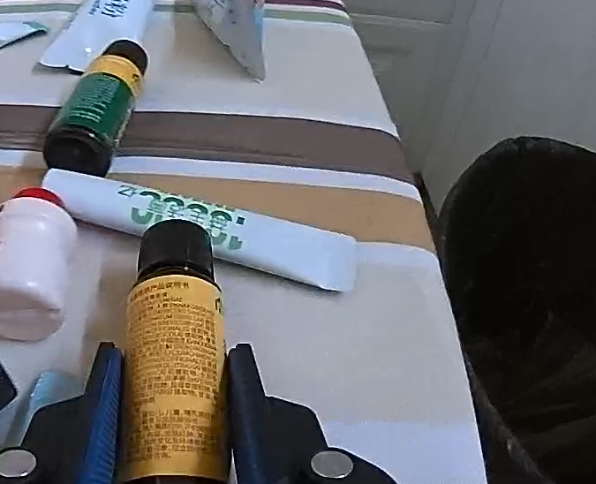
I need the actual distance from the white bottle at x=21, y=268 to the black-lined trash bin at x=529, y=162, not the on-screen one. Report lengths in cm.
Around 33.0 cm, point to point.

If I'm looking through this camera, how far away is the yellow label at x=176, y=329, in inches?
Around 4.5 in.

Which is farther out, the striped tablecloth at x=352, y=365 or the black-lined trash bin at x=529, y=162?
My answer is the black-lined trash bin.

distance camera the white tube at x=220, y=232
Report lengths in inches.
That's 6.0 in.

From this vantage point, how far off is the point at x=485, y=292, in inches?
Estimated at 16.5 in.

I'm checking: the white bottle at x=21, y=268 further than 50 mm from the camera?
Yes.

